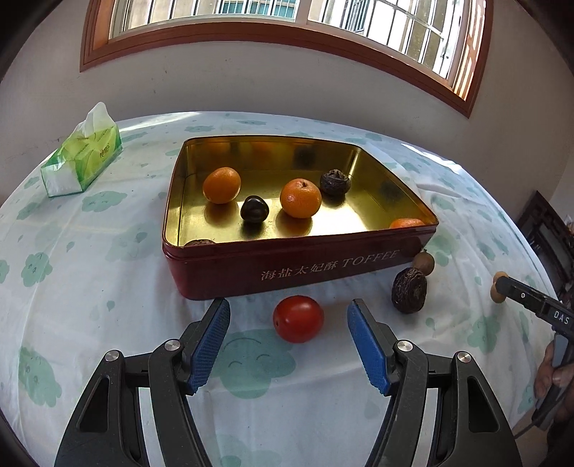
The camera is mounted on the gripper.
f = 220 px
Horizontal direction for moving the small dark fruit @ (254, 209) to the wrinkled dark fruit @ (409, 286)? (left/right)

right

Picture-wise, does getting the tomato @ (297, 317) to the small dark fruit @ (254, 209) require moving it down or up?

up

Keeping the tomato @ (297, 317) where it is, which way must the wrinkled dark fruit @ (409, 286) be moved to reach it, right or left?

left

